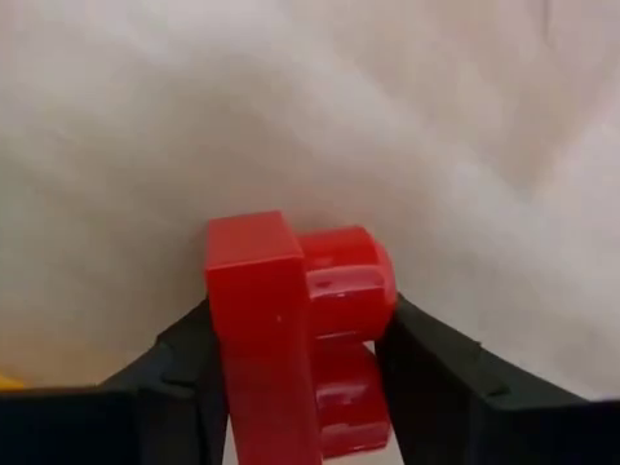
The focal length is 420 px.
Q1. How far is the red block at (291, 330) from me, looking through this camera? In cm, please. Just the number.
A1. 8.0

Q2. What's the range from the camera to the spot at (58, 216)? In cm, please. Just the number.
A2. 9.7

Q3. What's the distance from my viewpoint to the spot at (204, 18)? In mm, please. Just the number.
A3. 92

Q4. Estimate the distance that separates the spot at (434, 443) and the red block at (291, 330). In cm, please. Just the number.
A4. 3.1

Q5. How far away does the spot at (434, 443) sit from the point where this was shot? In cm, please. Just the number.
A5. 7.3

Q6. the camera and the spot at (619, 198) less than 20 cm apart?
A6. Yes.

